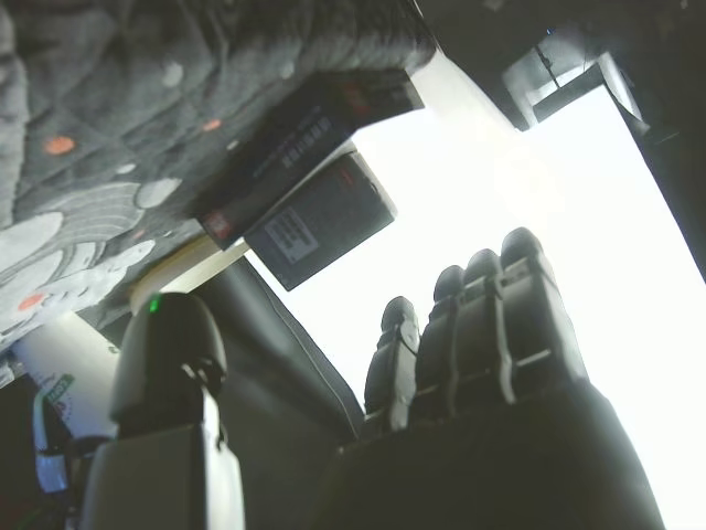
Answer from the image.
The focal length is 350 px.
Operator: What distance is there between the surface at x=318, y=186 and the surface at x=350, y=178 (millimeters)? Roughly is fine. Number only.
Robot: 24
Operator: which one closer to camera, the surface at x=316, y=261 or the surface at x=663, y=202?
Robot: surface at x=316, y=261
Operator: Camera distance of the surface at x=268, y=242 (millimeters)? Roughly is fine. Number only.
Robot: 271
